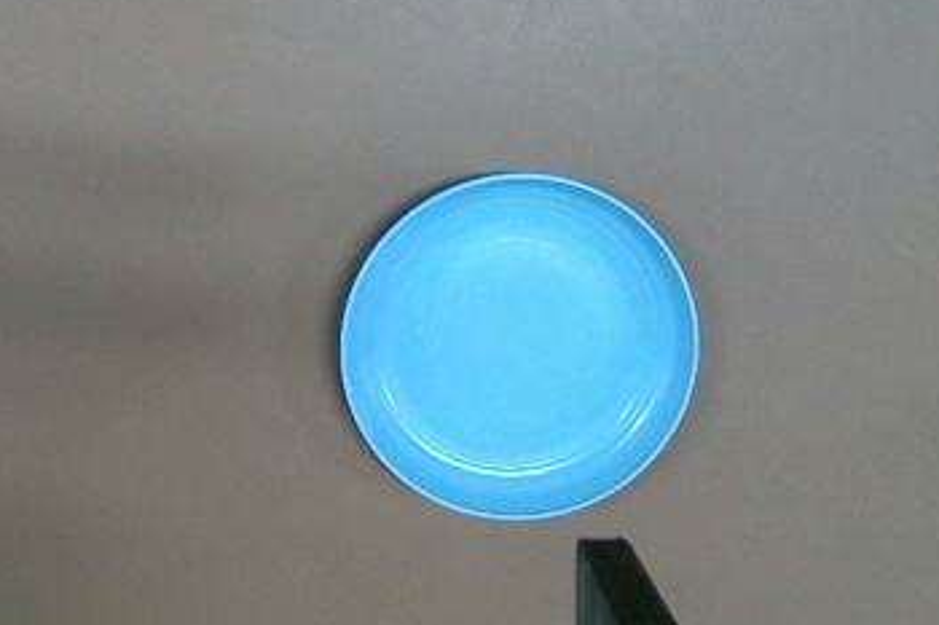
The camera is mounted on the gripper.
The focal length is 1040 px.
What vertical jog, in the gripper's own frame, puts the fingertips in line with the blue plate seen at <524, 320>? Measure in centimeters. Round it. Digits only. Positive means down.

7

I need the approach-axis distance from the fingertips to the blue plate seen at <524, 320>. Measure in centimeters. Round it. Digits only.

42

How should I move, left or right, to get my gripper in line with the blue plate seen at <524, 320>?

right

